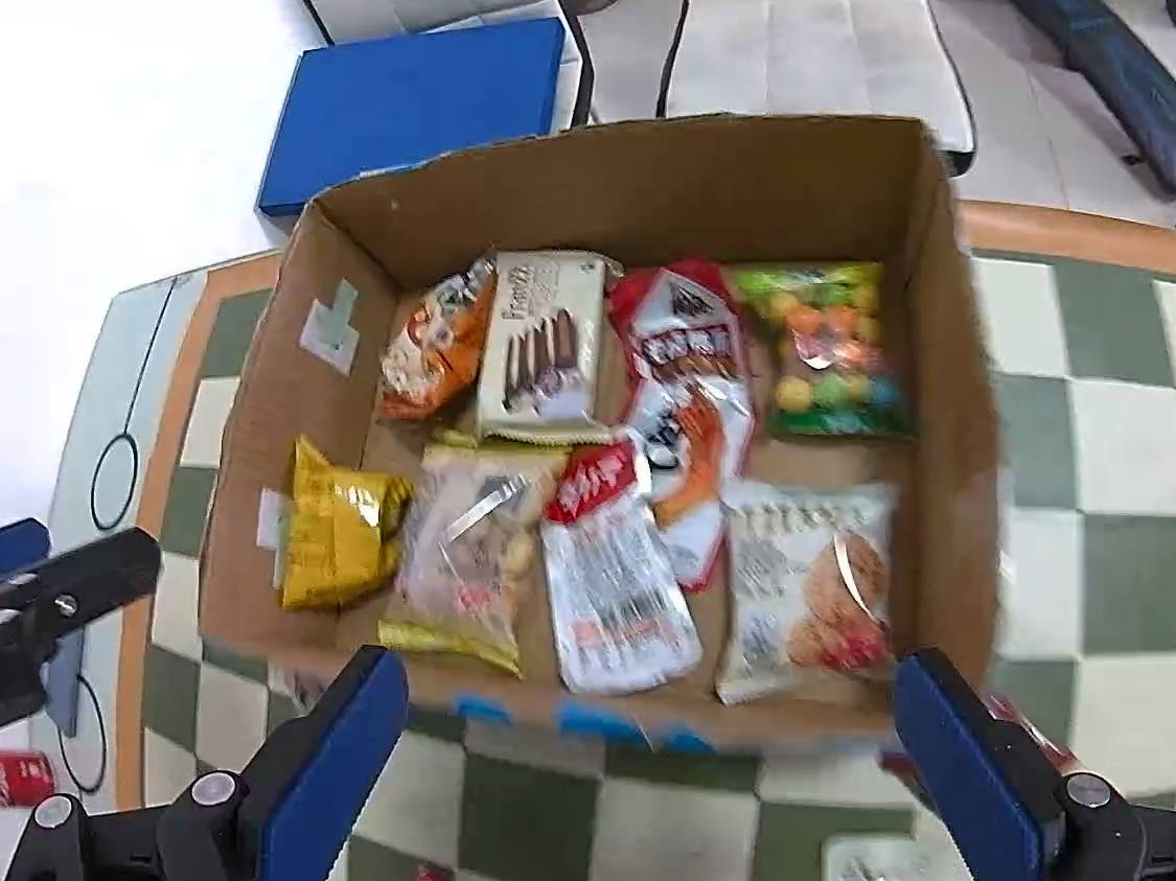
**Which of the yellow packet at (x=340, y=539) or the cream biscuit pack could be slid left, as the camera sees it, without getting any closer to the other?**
the yellow packet

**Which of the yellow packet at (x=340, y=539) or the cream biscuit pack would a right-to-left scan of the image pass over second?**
the yellow packet

